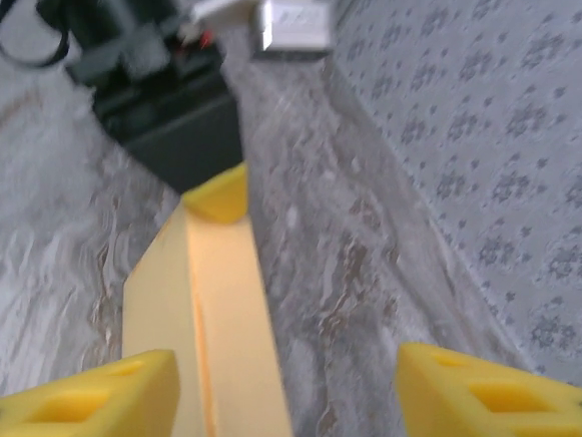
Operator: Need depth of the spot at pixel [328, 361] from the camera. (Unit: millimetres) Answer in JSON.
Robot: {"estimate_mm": 324}
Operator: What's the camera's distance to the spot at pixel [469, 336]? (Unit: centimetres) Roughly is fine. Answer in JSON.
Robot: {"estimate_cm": 44}
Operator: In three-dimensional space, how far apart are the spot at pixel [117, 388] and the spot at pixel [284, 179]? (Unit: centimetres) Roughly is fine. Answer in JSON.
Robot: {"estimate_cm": 38}
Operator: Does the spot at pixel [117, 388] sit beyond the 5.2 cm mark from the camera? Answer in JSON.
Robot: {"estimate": true}
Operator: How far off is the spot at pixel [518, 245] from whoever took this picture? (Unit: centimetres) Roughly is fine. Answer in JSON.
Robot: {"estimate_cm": 51}
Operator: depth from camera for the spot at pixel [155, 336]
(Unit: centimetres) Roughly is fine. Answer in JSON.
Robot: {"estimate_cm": 20}
